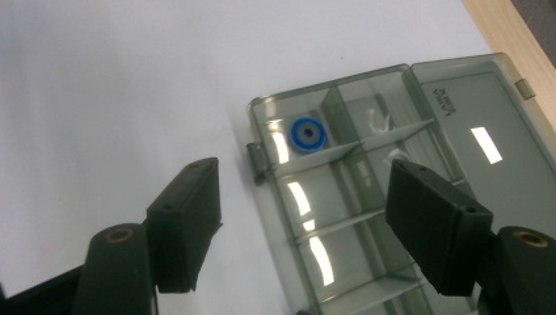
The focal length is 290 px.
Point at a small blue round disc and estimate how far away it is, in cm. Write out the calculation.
Location: (307, 134)
Edges: (289, 134), (324, 134)
Apparent size = 324 - 289 = 35 px
Actual size ≈ 2.9 cm
Distance = focal length * actual size / apparent size = 290 * 2.9 / 35 = 24.0 cm
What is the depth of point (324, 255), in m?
0.209
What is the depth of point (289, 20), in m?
0.266
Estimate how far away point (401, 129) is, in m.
0.202
